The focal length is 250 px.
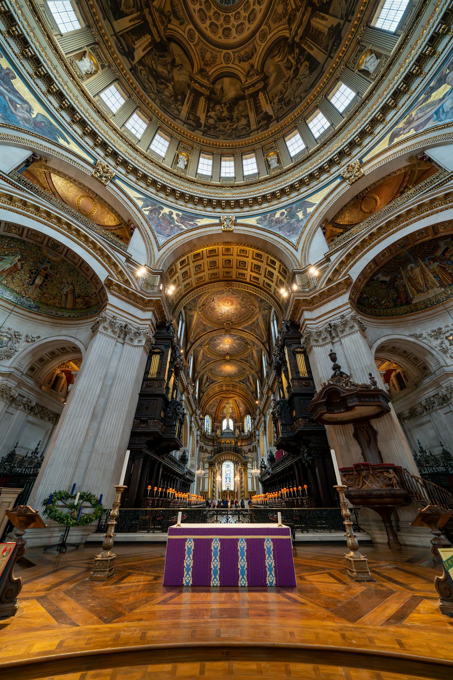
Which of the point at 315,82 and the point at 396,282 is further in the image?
the point at 315,82

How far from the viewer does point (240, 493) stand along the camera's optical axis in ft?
121

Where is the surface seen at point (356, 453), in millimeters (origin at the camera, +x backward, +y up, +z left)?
(-8875, -3963, -4550)

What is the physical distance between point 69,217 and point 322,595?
1418 centimetres

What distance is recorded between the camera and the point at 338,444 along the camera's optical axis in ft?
30.9

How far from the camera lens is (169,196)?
678 inches

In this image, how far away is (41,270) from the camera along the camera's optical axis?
12.0m

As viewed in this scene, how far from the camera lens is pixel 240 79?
2216cm

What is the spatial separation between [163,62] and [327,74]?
12.6 metres

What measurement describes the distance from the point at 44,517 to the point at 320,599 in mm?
7828

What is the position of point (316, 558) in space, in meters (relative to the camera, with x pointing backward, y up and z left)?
(-5.62, -4.85, -2.00)

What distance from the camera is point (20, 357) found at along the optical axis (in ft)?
38.1

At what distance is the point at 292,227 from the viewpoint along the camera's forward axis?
16062 millimetres

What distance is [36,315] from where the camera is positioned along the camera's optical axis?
40.2 feet

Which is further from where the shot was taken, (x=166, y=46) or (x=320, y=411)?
(x=166, y=46)

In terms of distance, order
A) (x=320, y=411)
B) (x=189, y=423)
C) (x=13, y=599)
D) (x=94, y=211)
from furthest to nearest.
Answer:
(x=189, y=423) > (x=94, y=211) > (x=320, y=411) > (x=13, y=599)

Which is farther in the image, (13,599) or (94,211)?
(94,211)

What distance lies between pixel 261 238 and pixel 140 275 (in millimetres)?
8099

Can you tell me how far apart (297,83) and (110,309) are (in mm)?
23072

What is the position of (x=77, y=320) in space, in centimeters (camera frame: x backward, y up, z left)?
(-1266, 99, 746)

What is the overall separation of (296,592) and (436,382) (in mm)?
11879

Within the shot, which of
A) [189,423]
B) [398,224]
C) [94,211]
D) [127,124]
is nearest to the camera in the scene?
[398,224]

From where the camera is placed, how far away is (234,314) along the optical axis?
2472 cm
